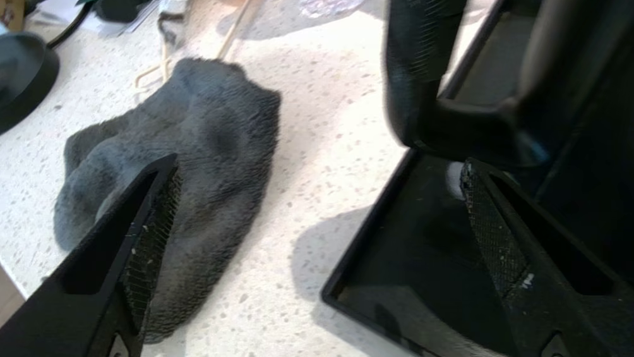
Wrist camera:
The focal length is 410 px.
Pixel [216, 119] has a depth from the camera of 224 millimeters.
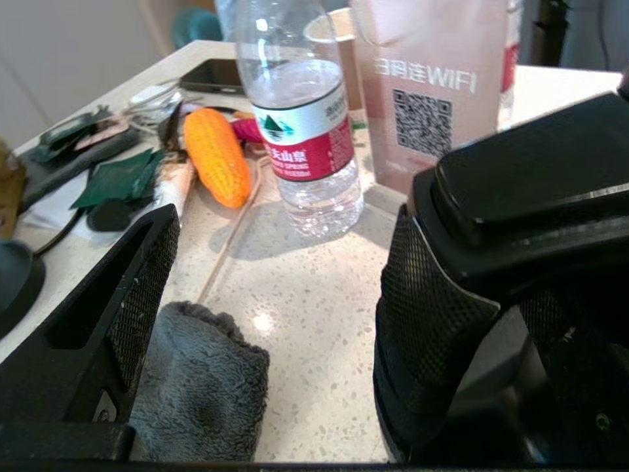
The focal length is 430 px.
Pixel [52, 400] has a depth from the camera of 69 millimeters.
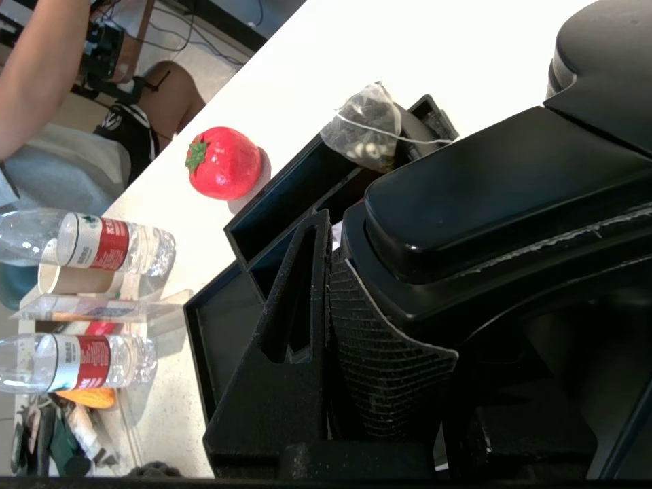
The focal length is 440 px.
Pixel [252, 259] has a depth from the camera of 338 millimeters.
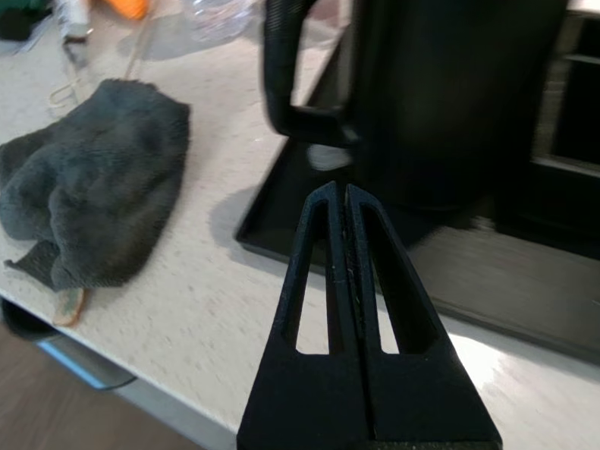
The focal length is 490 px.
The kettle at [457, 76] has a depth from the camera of 276 millimeters.
